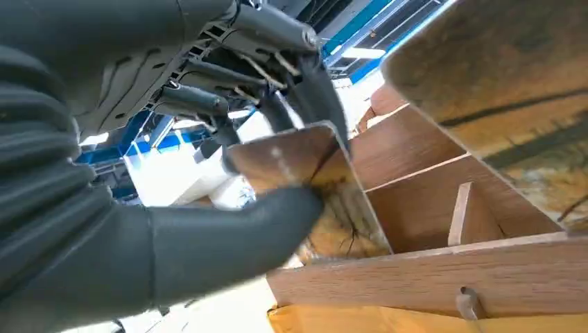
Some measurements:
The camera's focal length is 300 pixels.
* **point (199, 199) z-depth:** 961 millimeters
